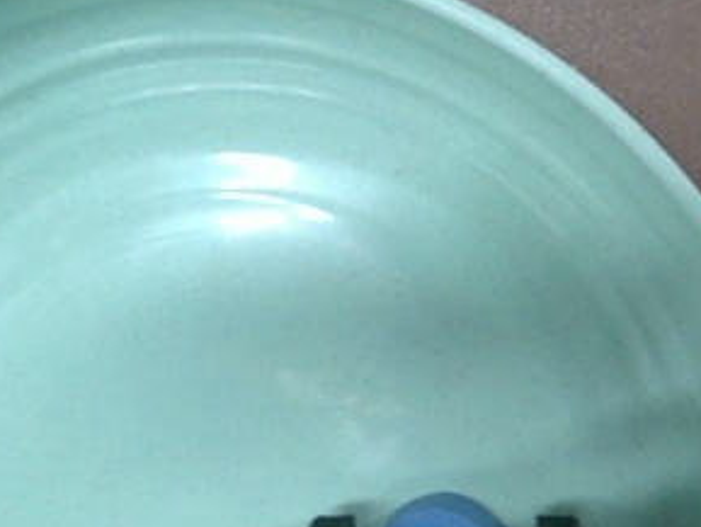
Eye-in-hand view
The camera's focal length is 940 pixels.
Quick one: depth of the point at (520, 275)? [mm] Digits only.
Answer:
154
If you measured straight from the point at (692, 125) to the point at (454, 95) with a ruler, what would you get? [mm] Digits only.
Answer:
43
What's the camera depth reading for the point at (653, 108)? [mm] Digits only.
Answer:
154
Please report the distance between the lens and the point at (454, 95). [mm] Digits only.
Answer:
145
What distance separates the point at (348, 350) from the point at (260, 273)? [mm] Digits only.
Answer:
20
